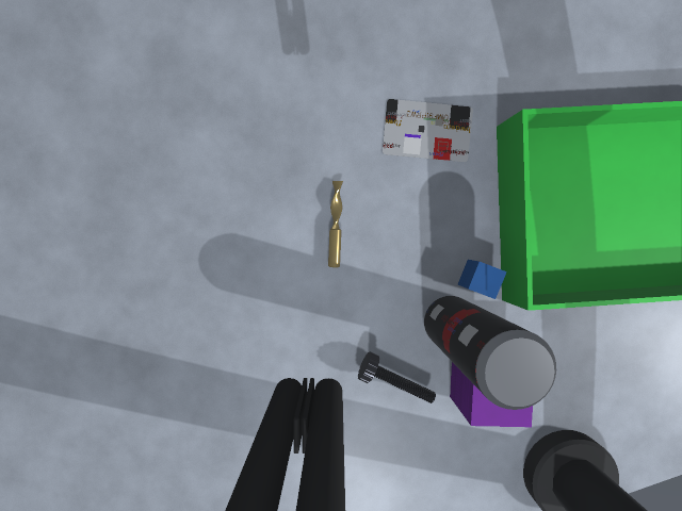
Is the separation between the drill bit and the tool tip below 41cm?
yes
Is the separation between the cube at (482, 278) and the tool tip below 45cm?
yes
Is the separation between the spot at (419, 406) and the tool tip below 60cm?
yes
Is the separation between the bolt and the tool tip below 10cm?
no
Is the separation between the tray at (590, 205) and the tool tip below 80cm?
yes
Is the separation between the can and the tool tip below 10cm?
no
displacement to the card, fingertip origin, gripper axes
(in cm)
right by 9.9, then up by 15.7, then forward by 23.1
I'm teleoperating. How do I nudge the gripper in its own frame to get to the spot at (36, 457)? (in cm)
left by 29.7, then down by 17.3, then forward by 22.1
